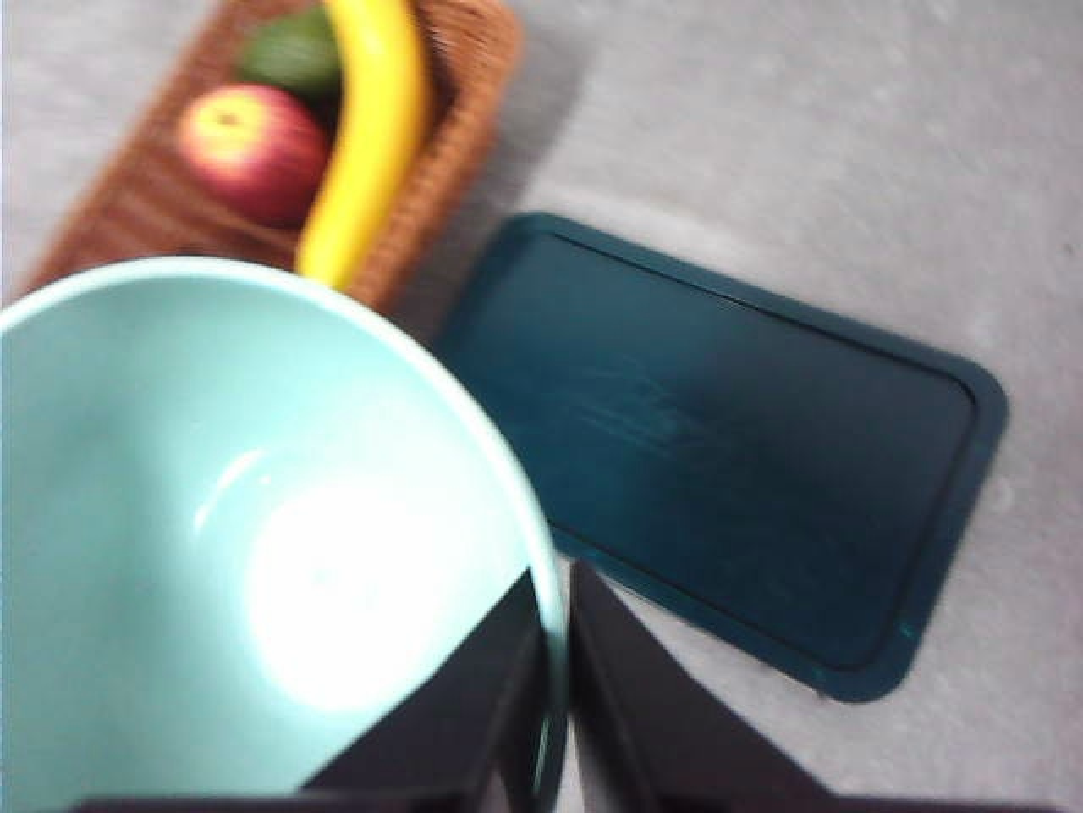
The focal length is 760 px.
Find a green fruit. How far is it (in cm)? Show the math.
Position in the image: (296, 51)
Endpoints: (233, 77), (336, 49)
Size in the image = √((336 − 233)² + (77 − 49)²) = 107 px
True size ≈ 6.1 cm
Depth = focal length × true size ÷ size in the image = 760 × 6.1 ÷ 107 = 43.3 cm
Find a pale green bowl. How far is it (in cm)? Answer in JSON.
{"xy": [256, 561], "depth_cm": 16.5}
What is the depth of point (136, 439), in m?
0.151
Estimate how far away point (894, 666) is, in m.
0.317
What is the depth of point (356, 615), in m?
0.163
